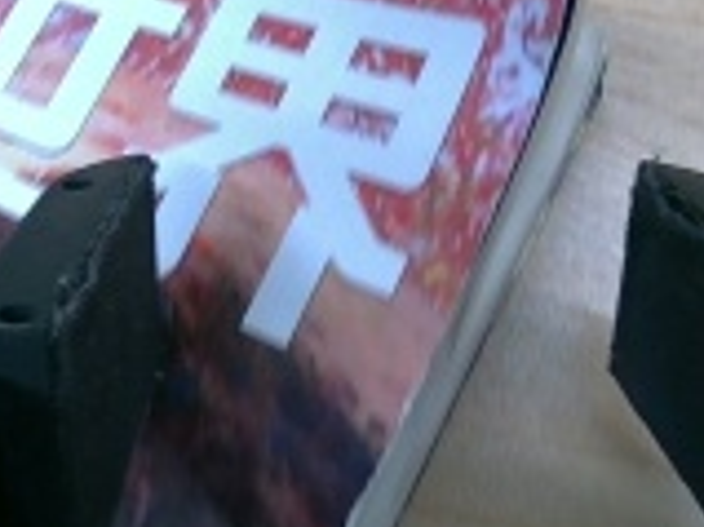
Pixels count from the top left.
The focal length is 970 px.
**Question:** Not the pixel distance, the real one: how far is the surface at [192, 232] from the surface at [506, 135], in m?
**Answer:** 0.038 m

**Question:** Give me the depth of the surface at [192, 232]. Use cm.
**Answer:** 11.2 cm

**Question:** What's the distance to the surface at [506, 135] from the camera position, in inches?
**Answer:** 4.3 in

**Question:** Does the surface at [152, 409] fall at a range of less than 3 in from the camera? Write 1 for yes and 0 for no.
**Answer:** 0

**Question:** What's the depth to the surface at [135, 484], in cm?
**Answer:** 9.1 cm

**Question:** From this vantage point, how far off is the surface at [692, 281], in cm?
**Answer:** 8.5 cm

